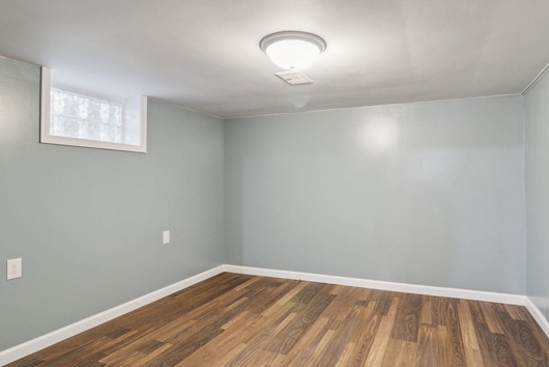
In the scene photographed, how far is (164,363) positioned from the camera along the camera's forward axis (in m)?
2.35

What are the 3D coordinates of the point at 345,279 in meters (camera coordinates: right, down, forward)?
(0.84, 1.13, 4.02)

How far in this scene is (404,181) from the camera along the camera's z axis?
3.75 meters

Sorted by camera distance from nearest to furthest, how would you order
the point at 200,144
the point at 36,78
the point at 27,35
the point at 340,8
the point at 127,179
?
the point at 340,8 < the point at 27,35 < the point at 36,78 < the point at 127,179 < the point at 200,144

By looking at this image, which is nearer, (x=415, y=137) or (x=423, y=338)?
(x=423, y=338)

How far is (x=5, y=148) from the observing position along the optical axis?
2.37m

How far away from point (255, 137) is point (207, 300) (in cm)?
210

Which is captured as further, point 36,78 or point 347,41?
point 36,78

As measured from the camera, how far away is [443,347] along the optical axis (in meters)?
2.49

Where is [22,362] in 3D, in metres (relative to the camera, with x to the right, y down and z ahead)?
(-1.71, 1.21, 2.38)

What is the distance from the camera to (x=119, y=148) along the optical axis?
318 cm

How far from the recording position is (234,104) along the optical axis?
12.5ft

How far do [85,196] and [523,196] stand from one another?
13.3ft

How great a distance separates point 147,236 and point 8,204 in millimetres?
1307

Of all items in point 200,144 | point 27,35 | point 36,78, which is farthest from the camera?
point 200,144

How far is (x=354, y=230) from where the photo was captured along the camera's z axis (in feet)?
13.1

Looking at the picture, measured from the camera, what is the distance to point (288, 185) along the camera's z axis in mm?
4346

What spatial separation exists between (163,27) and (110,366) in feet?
7.13

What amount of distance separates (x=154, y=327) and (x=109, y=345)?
0.39 m

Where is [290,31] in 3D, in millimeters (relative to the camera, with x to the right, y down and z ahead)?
(92, -861, 1912)

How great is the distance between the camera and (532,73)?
8.55ft

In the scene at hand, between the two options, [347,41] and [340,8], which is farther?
[347,41]

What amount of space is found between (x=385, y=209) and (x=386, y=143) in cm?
75
